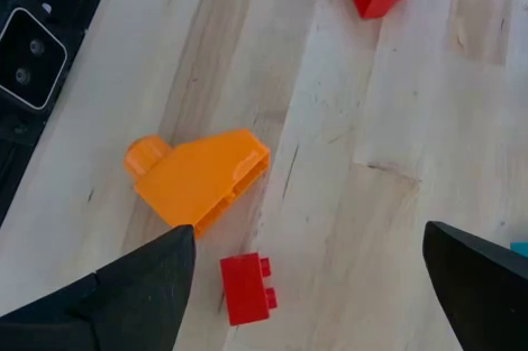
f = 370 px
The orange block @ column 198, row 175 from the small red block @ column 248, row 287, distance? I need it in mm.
It comes to 62 millimeters.

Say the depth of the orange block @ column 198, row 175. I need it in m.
Maybe 0.187 meters.

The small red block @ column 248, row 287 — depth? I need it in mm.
Looks like 177 millimeters.

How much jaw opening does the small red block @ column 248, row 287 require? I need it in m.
Around 0.020 meters across.

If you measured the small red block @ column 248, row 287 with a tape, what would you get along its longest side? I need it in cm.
It comes to about 3.2 centimeters.

